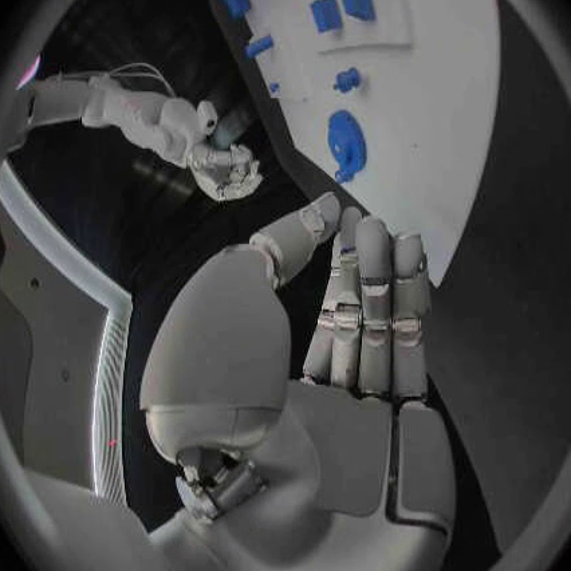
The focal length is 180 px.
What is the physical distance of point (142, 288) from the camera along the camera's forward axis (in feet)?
4.289

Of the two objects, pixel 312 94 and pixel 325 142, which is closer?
pixel 312 94

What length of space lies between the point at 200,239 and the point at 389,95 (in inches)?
49.58

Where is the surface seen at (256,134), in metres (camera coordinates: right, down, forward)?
(-0.174, -0.693, 0.918)

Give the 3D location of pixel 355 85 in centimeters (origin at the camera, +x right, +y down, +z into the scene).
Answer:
(5.0, -11.7, 9.6)

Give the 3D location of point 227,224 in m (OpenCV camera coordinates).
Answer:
(-0.364, -0.301, 1.091)

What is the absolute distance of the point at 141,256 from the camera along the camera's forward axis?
1162 millimetres

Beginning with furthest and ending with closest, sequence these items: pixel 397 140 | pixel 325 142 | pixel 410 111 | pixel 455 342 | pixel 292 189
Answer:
pixel 292 189, pixel 325 142, pixel 455 342, pixel 397 140, pixel 410 111

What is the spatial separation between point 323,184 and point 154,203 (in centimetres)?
112.4

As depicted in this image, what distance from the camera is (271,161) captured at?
1047mm

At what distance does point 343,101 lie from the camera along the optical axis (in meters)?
0.142

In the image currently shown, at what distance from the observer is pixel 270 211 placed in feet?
3.212

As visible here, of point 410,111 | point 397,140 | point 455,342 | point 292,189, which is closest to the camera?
point 410,111

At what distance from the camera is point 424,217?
12.4 centimetres

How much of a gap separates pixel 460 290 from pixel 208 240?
3.980 ft

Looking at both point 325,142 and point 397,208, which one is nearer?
point 397,208

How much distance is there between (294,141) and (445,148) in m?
0.364

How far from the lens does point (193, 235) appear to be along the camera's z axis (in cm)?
121.9

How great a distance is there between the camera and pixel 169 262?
124.0 cm

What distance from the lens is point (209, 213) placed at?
1.174 metres

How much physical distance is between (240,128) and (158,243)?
0.867m

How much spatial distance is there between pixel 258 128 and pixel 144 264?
117.4 centimetres
